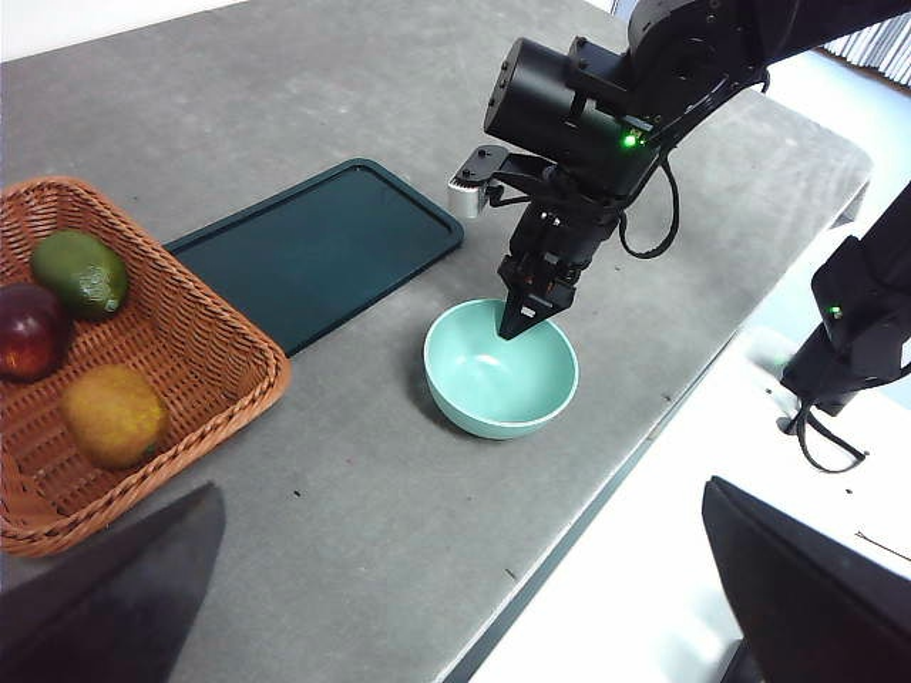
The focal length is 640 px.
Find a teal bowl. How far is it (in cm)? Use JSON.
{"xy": [501, 373], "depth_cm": 53.9}
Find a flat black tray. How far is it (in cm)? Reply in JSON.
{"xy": [320, 242], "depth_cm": 61.4}
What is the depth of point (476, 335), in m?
0.533
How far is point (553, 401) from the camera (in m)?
0.499
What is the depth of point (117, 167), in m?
0.639
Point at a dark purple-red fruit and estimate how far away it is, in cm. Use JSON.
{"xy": [26, 327], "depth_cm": 43.2}
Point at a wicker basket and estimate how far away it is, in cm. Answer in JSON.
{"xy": [215, 357], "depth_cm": 47.8}
